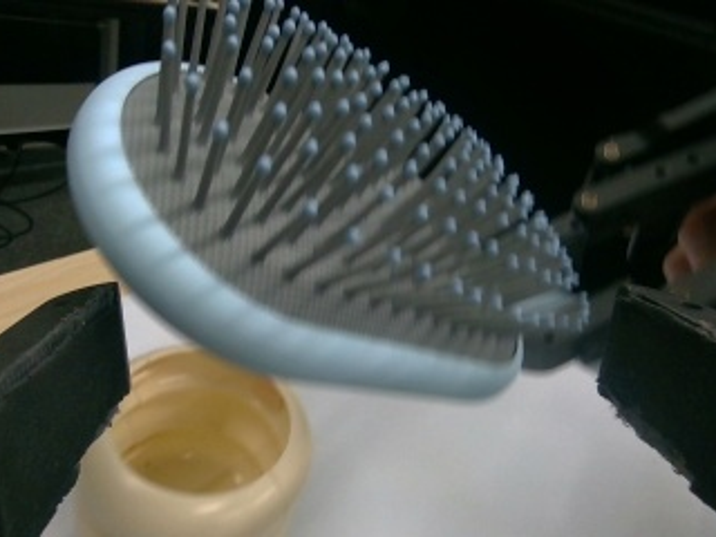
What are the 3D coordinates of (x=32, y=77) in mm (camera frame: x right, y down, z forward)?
(-992, -584, 1397)

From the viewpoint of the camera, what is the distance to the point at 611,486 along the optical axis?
0.384 meters

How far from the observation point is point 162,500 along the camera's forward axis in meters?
0.173

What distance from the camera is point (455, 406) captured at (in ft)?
1.327

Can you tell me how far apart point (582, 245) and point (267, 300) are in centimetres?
13.4

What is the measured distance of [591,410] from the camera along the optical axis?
0.453 meters

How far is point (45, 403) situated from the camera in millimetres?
70

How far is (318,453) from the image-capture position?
1.069 feet

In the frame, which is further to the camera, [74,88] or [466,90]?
[74,88]

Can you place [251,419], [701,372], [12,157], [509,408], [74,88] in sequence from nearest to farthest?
[701,372] < [251,419] < [509,408] < [74,88] < [12,157]

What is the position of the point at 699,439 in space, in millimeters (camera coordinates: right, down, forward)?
(57, 29, 85)

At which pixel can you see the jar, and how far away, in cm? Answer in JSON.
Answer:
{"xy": [191, 446], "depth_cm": 26.1}

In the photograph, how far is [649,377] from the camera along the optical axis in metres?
0.094

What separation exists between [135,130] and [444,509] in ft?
1.068

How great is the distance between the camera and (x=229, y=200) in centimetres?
6.8

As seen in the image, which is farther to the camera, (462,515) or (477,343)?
(462,515)

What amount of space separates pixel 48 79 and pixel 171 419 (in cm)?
160.8

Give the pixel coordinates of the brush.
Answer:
(316,245)

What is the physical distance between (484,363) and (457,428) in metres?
0.315
